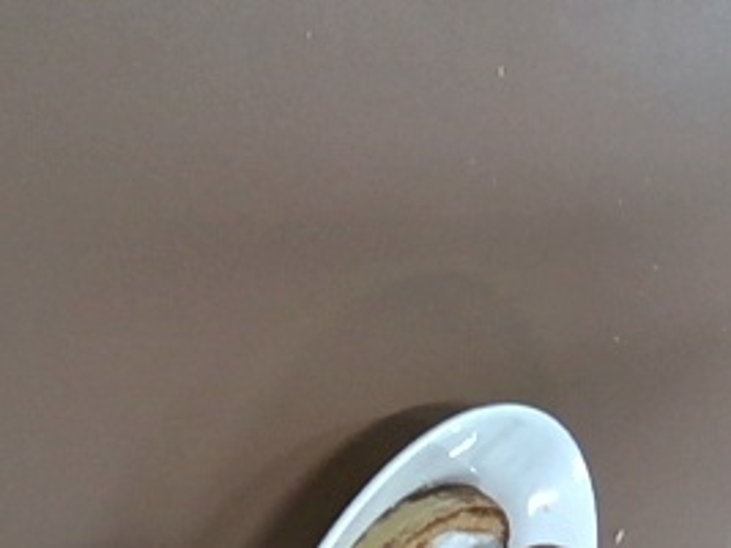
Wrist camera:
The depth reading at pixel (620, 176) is 49.0 centimetres.
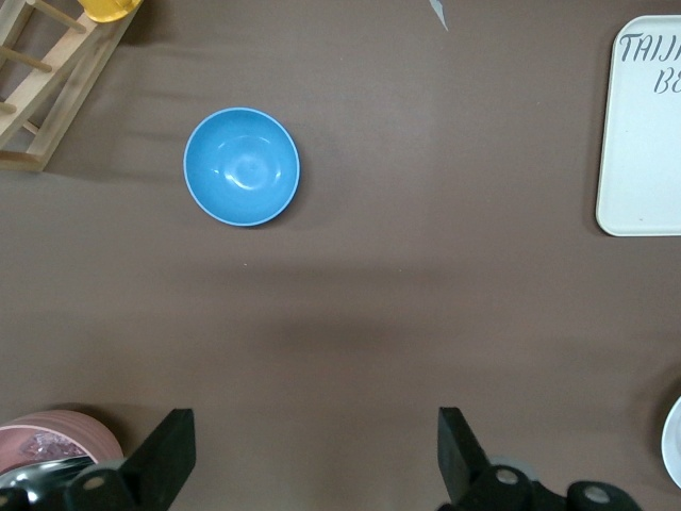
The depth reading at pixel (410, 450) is 60.3 centimetres.
